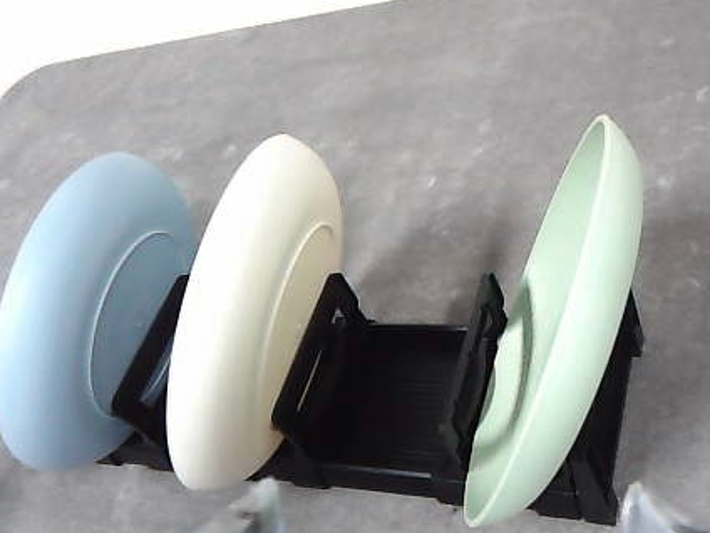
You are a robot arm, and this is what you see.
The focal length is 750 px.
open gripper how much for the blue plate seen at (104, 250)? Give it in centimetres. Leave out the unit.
8.7

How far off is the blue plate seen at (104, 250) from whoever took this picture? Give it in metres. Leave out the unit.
0.425

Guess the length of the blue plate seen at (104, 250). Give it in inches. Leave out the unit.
7.5

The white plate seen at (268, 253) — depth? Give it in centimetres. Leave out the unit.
34.6

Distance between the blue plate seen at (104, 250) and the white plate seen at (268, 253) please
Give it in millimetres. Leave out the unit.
137

